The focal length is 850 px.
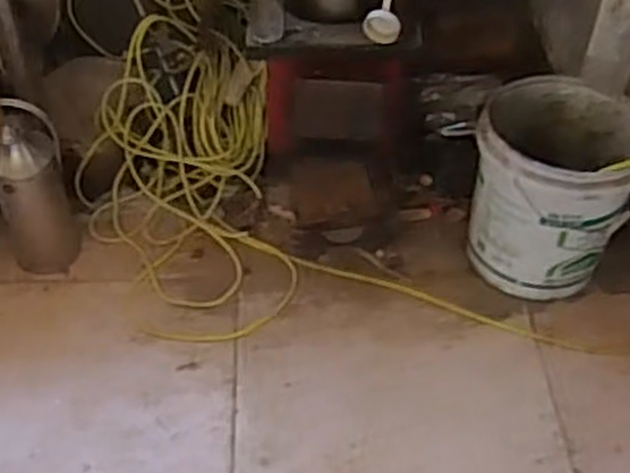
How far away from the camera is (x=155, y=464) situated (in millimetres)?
1632

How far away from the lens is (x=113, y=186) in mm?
2102

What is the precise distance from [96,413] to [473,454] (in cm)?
74.0

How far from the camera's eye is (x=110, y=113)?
2.078 meters

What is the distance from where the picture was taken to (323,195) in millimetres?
2025

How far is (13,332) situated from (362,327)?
78.1 cm

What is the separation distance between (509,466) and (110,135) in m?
1.176

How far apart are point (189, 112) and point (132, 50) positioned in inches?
8.68

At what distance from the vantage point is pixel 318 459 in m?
1.662

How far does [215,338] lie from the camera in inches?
72.64

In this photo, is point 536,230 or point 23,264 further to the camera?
point 23,264

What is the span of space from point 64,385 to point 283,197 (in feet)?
2.312

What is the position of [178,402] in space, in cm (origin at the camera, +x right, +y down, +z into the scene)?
(-28.1, 33.8, 173.9)

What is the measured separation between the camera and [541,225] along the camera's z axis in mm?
1768

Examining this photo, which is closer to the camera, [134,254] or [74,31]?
[134,254]

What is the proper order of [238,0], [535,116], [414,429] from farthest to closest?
[238,0], [535,116], [414,429]

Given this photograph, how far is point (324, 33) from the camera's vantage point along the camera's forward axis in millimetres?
1731

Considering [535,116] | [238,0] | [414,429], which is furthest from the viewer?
[238,0]

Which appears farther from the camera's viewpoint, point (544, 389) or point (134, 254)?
point (134, 254)

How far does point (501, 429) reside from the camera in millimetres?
1698

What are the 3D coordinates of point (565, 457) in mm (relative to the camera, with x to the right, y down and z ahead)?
(453, 403, 1664)

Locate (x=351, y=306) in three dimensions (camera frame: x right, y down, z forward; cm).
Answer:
(7.7, 15.3, 190.6)

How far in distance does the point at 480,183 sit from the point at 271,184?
546 mm
